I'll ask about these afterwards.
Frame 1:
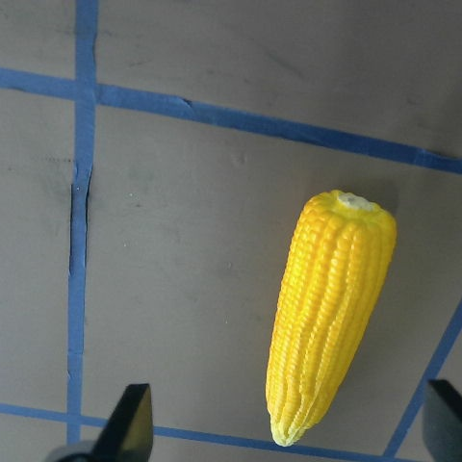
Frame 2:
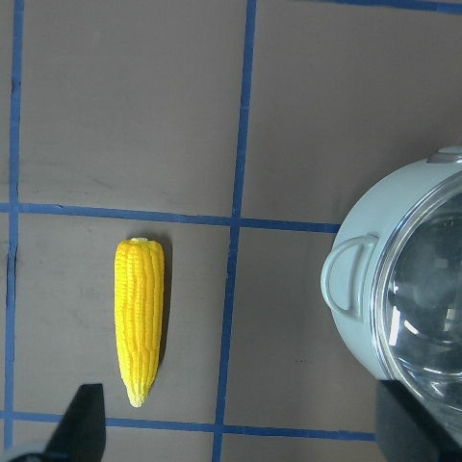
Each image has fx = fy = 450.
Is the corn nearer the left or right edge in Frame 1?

right

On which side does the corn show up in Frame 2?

left

